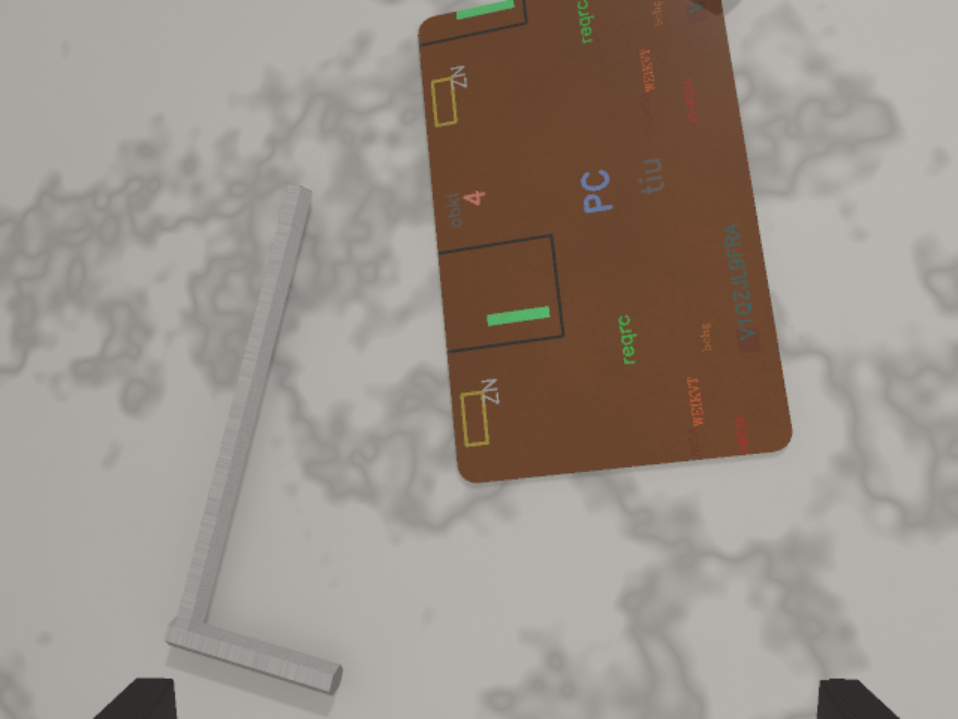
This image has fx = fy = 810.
The left/right gap between the gripper fingers and the card located at column 596, row 238 measures 17mm to the right.
For the tool tip to get to point column 841, row 184, move it 56mm to the right, 60mm up and 51mm forward.
Lining the jaws up with point column 119, row 351 requires a translation of 72mm to the left and 29mm up.
